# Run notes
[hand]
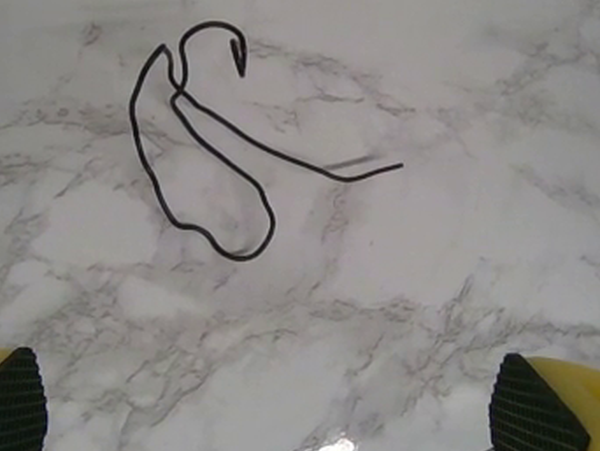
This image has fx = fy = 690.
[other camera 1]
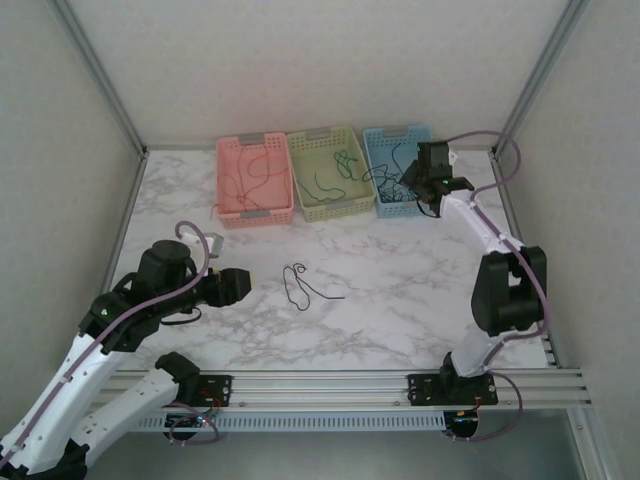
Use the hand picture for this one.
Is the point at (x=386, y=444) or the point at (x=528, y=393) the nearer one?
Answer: point at (x=528, y=393)
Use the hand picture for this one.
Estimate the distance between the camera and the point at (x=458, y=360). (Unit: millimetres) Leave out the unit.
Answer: 416
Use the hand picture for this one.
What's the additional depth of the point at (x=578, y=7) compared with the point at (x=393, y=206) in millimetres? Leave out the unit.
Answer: 125
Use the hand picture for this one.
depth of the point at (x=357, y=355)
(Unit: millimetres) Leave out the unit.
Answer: 381
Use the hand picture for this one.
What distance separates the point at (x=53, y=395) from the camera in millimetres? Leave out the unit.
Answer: 298
